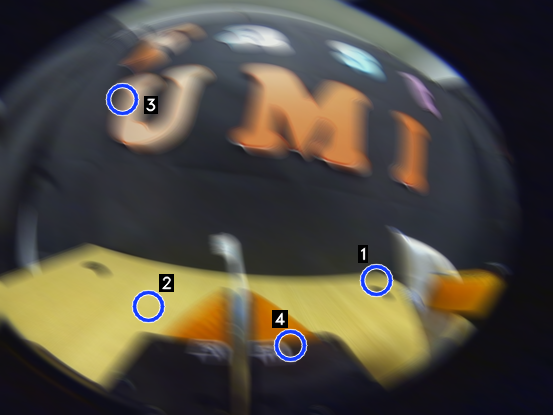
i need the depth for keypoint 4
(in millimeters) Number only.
63
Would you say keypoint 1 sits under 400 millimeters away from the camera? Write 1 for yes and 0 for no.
0
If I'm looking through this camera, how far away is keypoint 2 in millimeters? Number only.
266
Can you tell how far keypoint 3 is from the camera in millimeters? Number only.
352
